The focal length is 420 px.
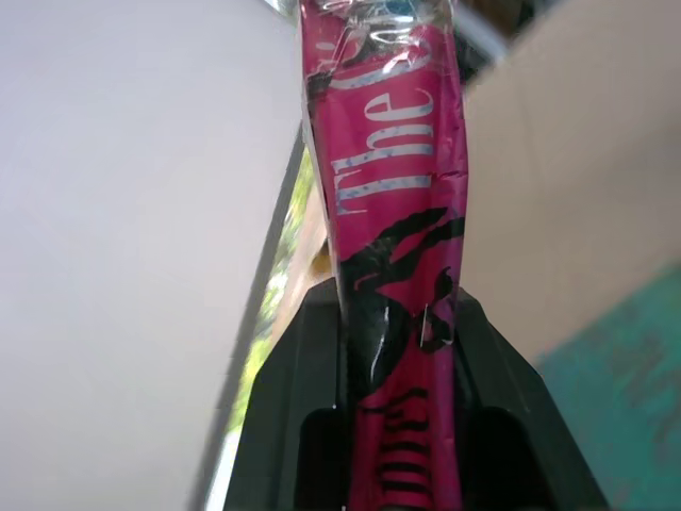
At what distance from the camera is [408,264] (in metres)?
0.063

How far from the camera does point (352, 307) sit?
2.54 inches

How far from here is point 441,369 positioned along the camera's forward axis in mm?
62

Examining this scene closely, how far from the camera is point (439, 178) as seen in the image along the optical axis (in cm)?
6.5

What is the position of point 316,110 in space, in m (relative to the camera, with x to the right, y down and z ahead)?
(-0.004, -0.025, 0.070)

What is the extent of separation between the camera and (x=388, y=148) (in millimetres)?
66

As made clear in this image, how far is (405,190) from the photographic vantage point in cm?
6.4

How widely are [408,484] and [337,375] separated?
1.9 cm

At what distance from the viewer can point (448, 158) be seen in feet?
0.217

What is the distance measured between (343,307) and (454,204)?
0.078 feet

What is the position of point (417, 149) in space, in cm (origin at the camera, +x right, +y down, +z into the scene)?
(1.2, -1.7, 6.6)

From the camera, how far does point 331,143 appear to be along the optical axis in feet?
0.225

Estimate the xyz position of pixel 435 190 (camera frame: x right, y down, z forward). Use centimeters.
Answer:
(1.5, -1.1, 6.5)

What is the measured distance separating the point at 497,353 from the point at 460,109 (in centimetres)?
4.1

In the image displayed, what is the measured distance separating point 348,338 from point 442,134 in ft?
0.117

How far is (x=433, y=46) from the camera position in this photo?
0.069 meters

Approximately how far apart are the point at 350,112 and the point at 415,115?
0.011 meters
